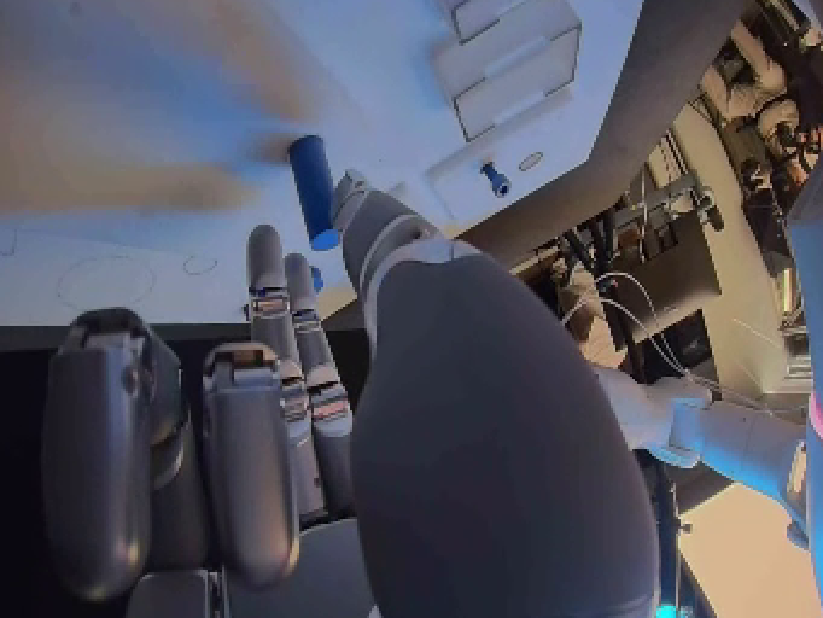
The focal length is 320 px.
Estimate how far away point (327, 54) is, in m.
0.108
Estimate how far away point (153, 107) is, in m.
0.090
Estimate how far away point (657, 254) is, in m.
1.173
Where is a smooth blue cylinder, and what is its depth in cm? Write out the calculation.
Location: (310, 158)
Edges: (302, 137), (330, 247)
Size in pixels = sqrt((330 - 302)**2 + (247 - 137)**2) = 114 px
Physical size ~ 4.3 cm
Distance from the camera = focal length * physical size / size in pixels = 320 * 4.3 / 114 = 12.1 cm
